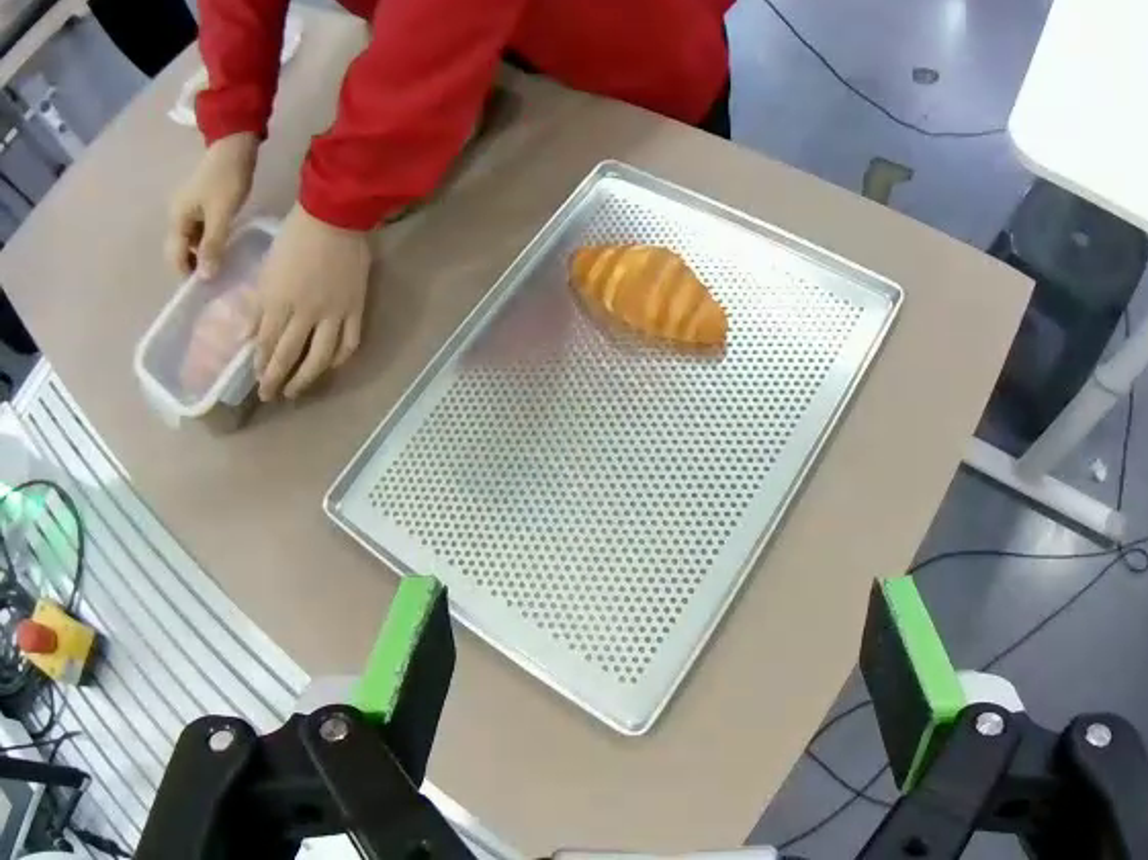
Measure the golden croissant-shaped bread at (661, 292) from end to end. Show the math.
Physical span ≈ 12.6 cm
Edge pixels: (572, 273), (720, 306)
Span in pixels = √((720 − 572)² + (306 − 273)²) = 152 px
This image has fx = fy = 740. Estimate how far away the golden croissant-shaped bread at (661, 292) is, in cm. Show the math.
Depth = focal length × physical span ÷ span in pixels = 740 × 12.6 ÷ 152 = 61.3 cm
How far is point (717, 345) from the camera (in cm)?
59.0
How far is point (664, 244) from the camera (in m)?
0.643
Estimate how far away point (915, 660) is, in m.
0.105
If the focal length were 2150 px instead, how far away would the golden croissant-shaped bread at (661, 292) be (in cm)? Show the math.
Depth = focal length × physical span ÷ span in pixels = 2150 × 12.6 ÷ 152 = 178.2 cm
